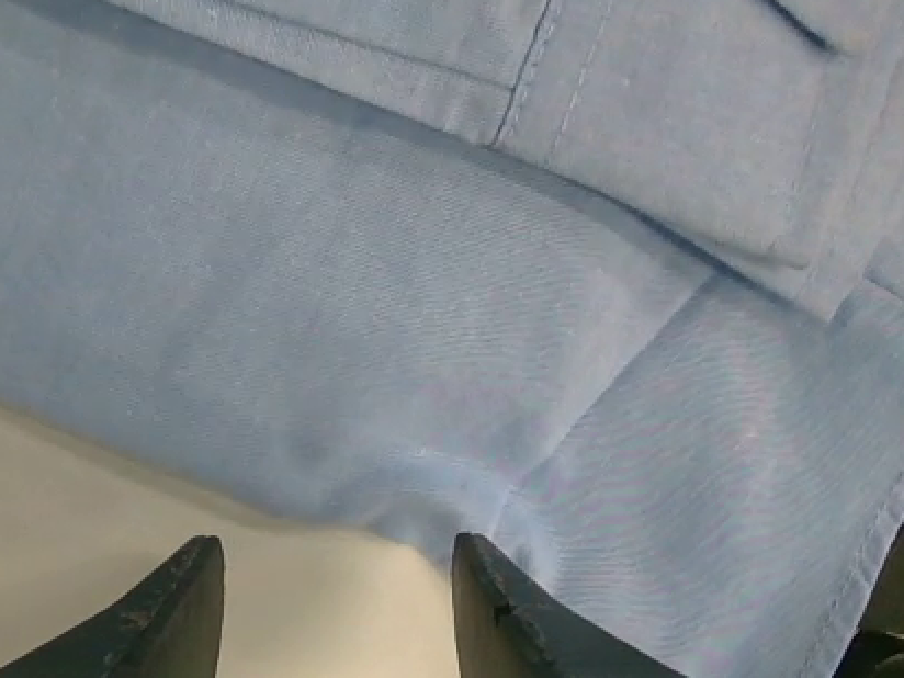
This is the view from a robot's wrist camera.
Q1. How far the fingers are from the blue cloth at [321, 306]?
A1. 4.1 cm.

